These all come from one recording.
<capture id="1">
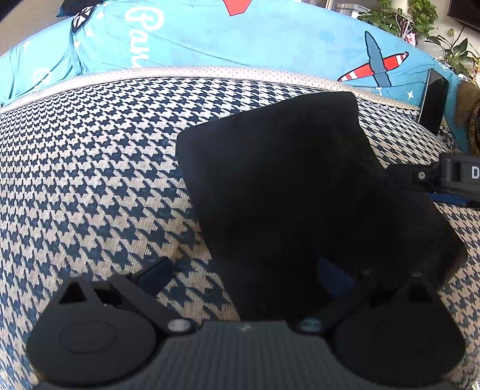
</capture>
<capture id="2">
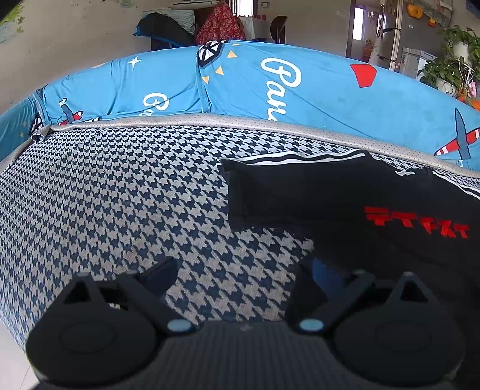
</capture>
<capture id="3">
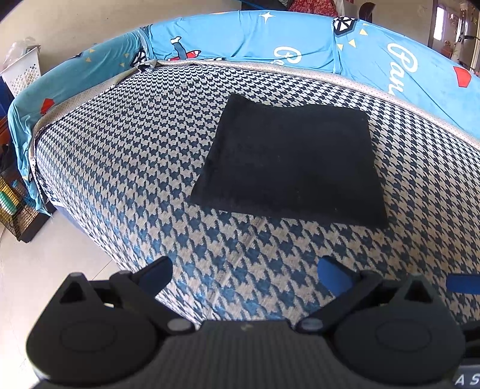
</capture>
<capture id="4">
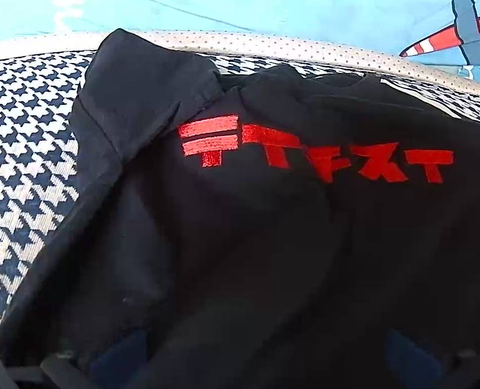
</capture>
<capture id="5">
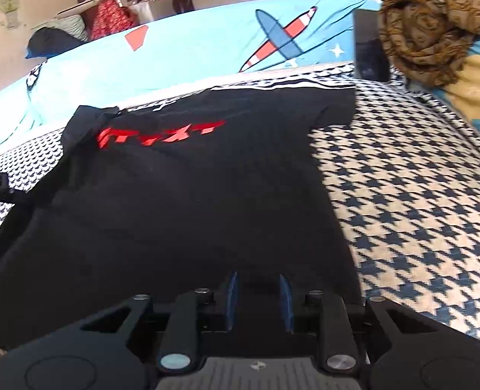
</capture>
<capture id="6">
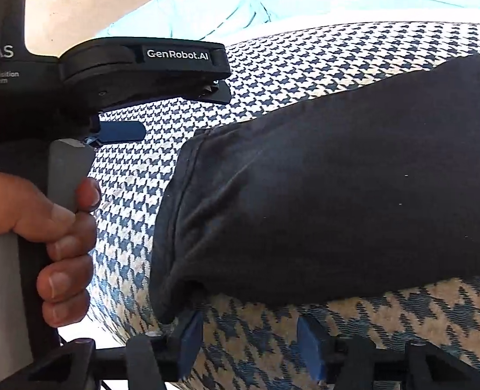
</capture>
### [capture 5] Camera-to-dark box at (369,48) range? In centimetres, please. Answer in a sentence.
The camera is separated from the dark box at (369,48) by 47.7 centimeters.

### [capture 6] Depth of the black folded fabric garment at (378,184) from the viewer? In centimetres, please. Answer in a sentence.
The depth of the black folded fabric garment at (378,184) is 20.0 centimeters.

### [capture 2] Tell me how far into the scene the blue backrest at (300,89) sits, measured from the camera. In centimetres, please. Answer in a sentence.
Looking through the camera, the blue backrest at (300,89) is about 40.0 centimeters away.

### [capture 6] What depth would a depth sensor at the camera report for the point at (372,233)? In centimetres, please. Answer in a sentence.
Relative to the camera, the point at (372,233) sits at a depth of 17.6 centimeters.

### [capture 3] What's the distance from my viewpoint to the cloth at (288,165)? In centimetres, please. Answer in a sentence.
Looking through the camera, the cloth at (288,165) is about 25.9 centimeters away.

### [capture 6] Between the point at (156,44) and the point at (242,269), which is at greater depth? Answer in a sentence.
Ranking the point at (156,44) and the point at (242,269) by depth, the farther comes out as the point at (242,269).

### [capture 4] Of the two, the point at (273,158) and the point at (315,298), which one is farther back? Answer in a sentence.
As for the point at (273,158) and the point at (315,298), the farther away is the point at (273,158).

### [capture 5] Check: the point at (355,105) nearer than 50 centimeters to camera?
Yes.

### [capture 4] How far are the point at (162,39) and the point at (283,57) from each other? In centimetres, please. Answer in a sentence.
The distance from the point at (162,39) to the point at (283,57) is 13.0 centimeters.

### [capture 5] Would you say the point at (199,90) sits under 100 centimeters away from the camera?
Yes.

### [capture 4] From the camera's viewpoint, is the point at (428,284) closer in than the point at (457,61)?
Yes.

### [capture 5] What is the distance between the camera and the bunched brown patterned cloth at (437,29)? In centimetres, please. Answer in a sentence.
The camera sees the bunched brown patterned cloth at (437,29) at a depth of 25.7 centimeters.

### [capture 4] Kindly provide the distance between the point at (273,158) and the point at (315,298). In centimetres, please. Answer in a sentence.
The point at (273,158) and the point at (315,298) are 9.0 centimeters apart.

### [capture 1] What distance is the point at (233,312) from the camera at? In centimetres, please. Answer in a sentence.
The estimated depth of the point at (233,312) from the camera is 13.4 centimeters.

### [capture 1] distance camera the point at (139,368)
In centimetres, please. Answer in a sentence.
Relative to the camera, the point at (139,368) sits at a depth of 3.9 centimeters.

